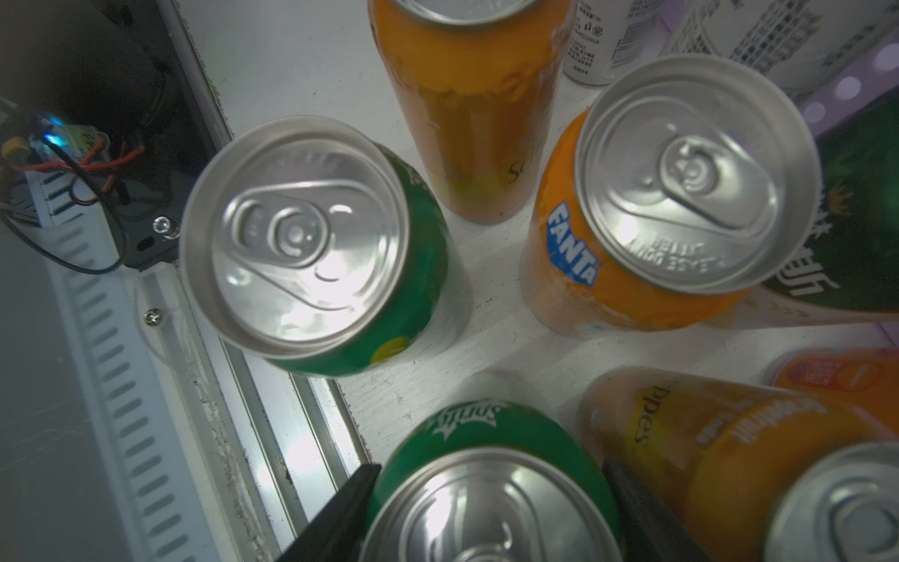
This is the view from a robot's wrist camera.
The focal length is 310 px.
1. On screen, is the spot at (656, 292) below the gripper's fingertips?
No.
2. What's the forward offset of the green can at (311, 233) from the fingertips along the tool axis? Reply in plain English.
The green can at (311, 233) is 0.3 in ahead.
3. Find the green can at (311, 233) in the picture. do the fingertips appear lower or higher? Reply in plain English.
The fingertips are lower in the picture.
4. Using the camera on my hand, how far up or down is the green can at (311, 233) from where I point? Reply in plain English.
Target offset 2.6 in up.
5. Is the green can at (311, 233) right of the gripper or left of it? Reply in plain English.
Going by the photo, left.
